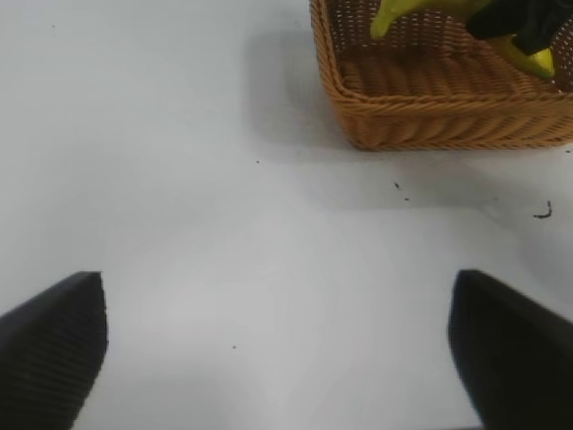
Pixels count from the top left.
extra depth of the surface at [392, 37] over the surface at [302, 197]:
105 mm.
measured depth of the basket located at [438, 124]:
437 mm.
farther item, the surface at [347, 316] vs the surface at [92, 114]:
The surface at [92, 114].
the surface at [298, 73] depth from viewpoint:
556 mm.
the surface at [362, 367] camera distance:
364 mm.
